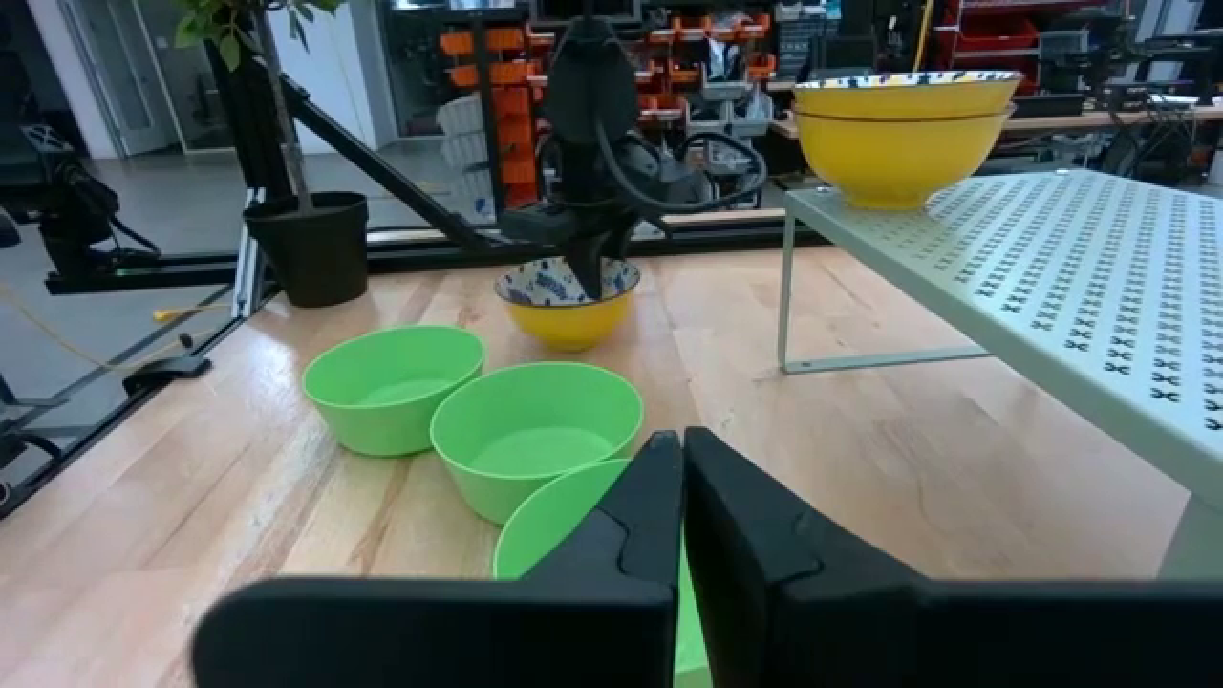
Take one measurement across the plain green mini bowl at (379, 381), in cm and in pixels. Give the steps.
Real size ≈ 9.8 cm
Opposite edges: (318, 407), (477, 375)
Apparent size = √((477 - 318)² + (407 - 375)²) = 162 px
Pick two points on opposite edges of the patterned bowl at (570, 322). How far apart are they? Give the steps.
Real size ≈ 10.0 cm
Opposite edges: (507, 304), (629, 304)
Apparent size = 629 - 507 = 122 px
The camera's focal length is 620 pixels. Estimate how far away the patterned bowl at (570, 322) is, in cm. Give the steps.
Depth = focal length · real size / apparent size = 620 · 10.0 / 122 = 50.8 cm
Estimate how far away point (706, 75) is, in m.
2.10
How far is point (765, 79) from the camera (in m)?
2.18
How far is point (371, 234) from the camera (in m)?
0.78
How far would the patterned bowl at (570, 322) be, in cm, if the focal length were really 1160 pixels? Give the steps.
Depth = focal length · real size / apparent size = 1160 · 10.0 / 122 = 95.1 cm
